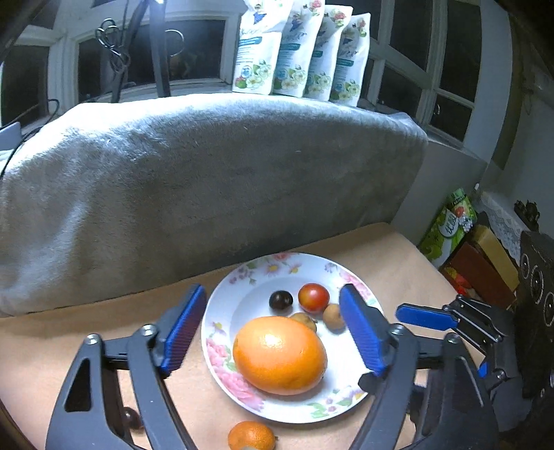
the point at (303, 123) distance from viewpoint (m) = 0.169
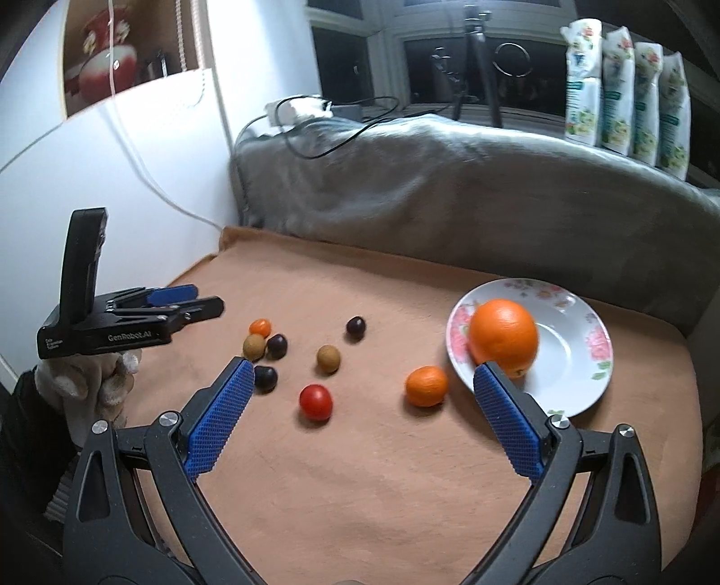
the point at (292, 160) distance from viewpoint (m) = 0.396
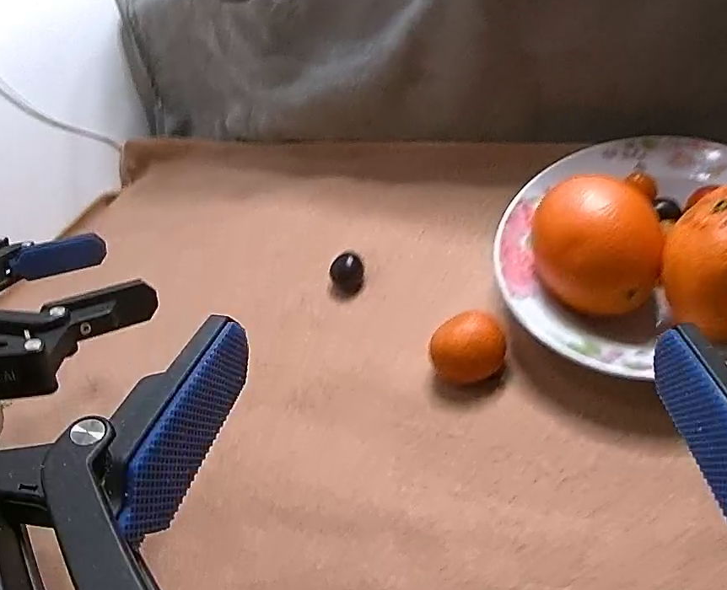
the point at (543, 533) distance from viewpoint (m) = 0.184
